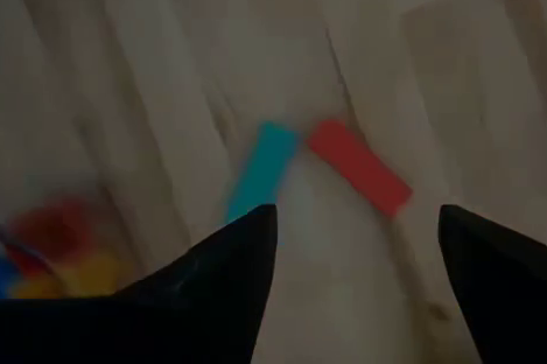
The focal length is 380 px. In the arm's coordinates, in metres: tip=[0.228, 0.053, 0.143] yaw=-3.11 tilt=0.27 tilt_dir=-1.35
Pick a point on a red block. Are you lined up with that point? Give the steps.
Red block: at (334, 141)
Where the gripper would land: (352, 162)
Offset right in the image ≈ -0.012 m
Offset up in the image ≈ 0.013 m
Image right, in the arm's axes = (cos(yaw), sin(yaw)) = (cos(-3.11), sin(-3.11)) = (-1.000, -0.032)
Image up, in the arm's axes = (-sin(yaw), cos(yaw)) = (0.032, -1.000)
Move = offset right × image right + offset up × image up = -0.012 × (-1.000, -0.032) + 0.013 × (0.032, -1.000) = (0.012, -0.013) m
Target = tip + move = (0.228, 0.053) + (0.012, -0.013) = (0.240, 0.040) m
Length of the move = √(0.012² + (-0.013)²) = 0.018 m
Lined up (within 0.02 m)? 0.018 < 0.02, so yes
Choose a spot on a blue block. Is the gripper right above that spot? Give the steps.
Blue block: at (256, 190)
Where the gripper would land: (352, 162)
Offset right in the image ≈ -0.063 m
Offset up in the image ≈ -0.018 m
Image right, in the arm's axes = (cos(yaw), sin(yaw)) = (cos(-3.11), sin(-3.11)) = (-1.000, -0.032)
Image up, in the arm's axes = (-sin(yaw), cos(yaw)) = (0.032, -1.000)
Move = offset right × image right + offset up × image up = -0.063 × (-1.000, -0.032) + (-0.018) × (0.032, -1.000) = (0.062, 0.020) m
Target = tip + move = (0.228, 0.053) + (0.062, 0.020) = (0.290, 0.073) m
Length of the move = √(0.062² + 0.020²) = 0.065 m
Lined up (within 0.02 m)? 0.065 ≥ 0.02, so no
